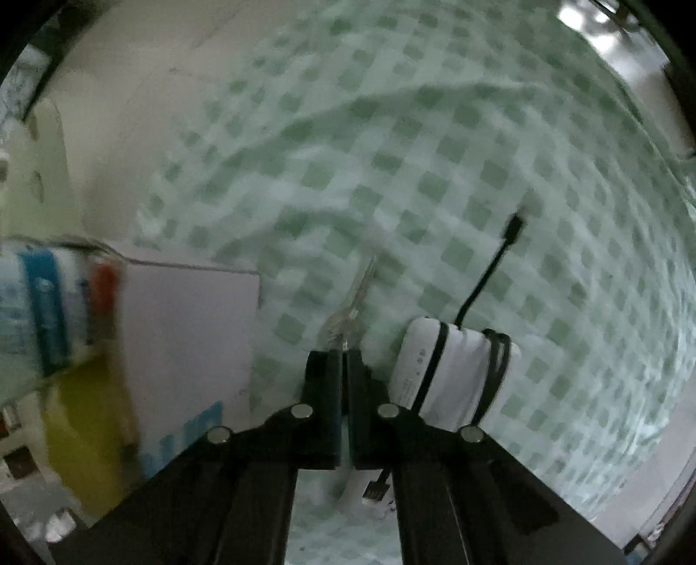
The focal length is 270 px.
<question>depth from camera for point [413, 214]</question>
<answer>12.9 centimeters</answer>
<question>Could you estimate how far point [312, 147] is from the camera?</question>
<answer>13.1 centimeters</answer>
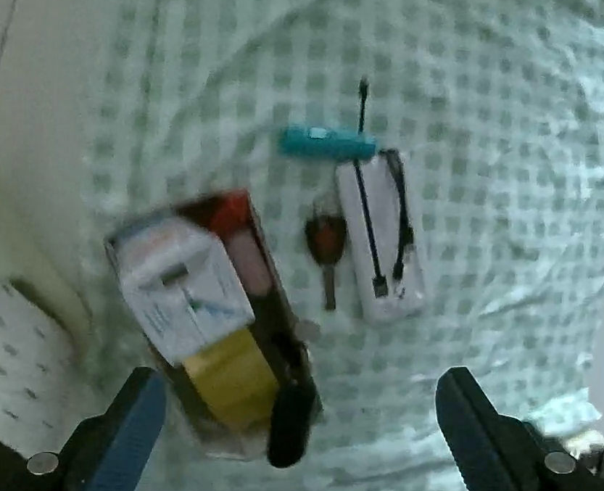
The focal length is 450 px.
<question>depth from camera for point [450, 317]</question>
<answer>40.9 centimeters</answer>
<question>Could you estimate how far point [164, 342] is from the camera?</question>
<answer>18.3 centimeters</answer>
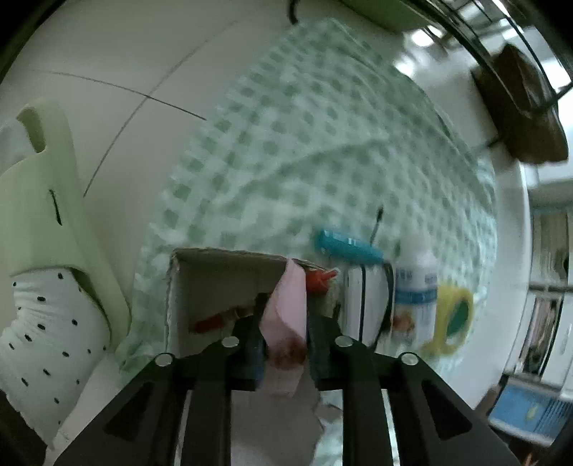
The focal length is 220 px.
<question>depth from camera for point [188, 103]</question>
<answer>18.1 centimeters</answer>
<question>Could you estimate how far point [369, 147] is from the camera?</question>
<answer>22.9 centimeters</answer>
